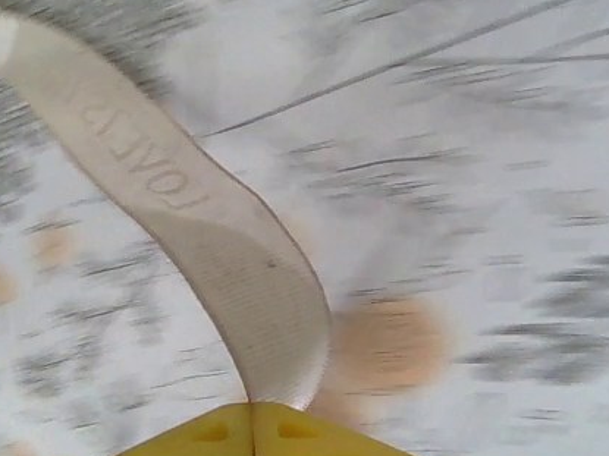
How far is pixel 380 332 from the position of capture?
5.97 inches

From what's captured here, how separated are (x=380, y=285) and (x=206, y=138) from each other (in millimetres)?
58

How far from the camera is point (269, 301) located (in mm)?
138

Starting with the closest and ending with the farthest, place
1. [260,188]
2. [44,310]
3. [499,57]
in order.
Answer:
[499,57]
[260,188]
[44,310]

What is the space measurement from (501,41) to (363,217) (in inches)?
1.94

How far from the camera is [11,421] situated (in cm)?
19.4

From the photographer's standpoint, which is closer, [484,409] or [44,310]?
[484,409]

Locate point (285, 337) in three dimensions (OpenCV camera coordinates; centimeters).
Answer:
(-0.5, 2.7, 14.1)

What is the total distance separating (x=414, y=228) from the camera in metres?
0.141

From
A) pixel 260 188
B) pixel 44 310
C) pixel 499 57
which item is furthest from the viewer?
pixel 44 310

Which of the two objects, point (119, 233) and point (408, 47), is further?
point (119, 233)

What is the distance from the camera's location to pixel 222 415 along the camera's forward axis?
0.276 ft

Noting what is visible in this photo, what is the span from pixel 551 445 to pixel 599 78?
9.1 centimetres

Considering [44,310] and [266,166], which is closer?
[266,166]

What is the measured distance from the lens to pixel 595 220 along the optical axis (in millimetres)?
132

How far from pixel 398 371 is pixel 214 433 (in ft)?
0.274

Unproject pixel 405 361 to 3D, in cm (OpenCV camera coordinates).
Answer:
(2.6, 3.5, 15.3)

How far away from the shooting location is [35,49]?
0.465 feet

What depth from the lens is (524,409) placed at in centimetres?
15.0

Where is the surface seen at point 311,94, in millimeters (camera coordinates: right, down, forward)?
(2, -31, 135)

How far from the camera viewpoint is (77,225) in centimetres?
16.1

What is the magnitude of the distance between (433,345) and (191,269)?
64mm
